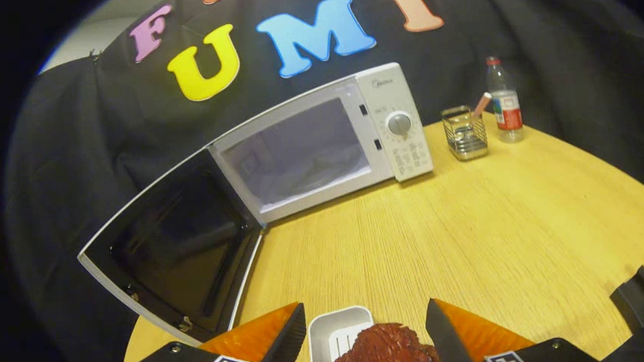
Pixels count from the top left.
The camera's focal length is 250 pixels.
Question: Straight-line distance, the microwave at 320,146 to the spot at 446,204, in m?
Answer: 0.256 m.

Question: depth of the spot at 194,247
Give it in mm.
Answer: 324 mm.

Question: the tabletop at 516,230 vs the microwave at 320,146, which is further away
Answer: The microwave.

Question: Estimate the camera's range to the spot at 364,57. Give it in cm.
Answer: 73.9 cm.

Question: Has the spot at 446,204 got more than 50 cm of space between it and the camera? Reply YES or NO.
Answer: NO.

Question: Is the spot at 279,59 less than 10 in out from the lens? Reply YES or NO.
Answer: NO.

